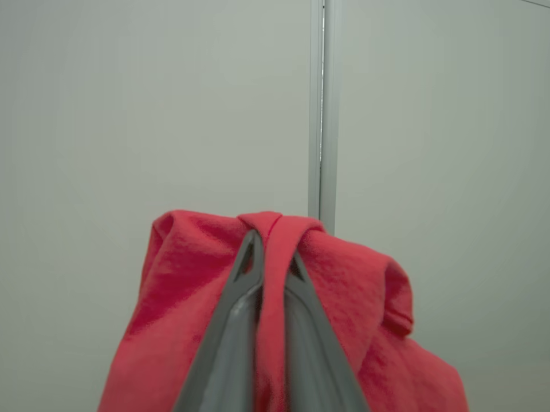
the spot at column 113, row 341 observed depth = 57.6 cm
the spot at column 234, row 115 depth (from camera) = 60.5 cm
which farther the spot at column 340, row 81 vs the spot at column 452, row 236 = the spot at column 452, row 236
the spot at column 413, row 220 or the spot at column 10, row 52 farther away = the spot at column 413, row 220
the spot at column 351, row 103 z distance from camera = 66.1 cm
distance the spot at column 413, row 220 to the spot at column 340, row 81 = 40.3 cm
